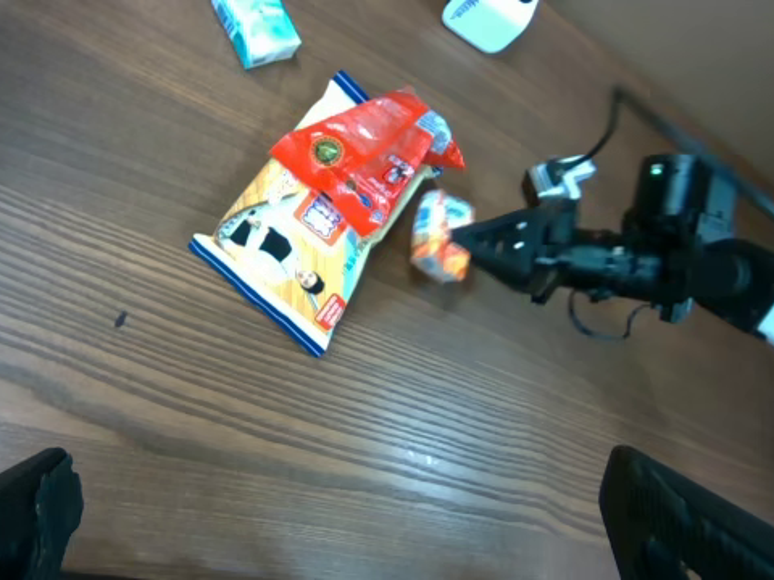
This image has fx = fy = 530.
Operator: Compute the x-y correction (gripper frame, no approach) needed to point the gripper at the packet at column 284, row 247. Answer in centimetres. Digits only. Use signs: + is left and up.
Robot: [+4.5, -7.8]
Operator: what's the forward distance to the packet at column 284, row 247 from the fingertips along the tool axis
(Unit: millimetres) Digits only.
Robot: 313
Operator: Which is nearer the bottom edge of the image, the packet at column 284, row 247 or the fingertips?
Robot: the fingertips
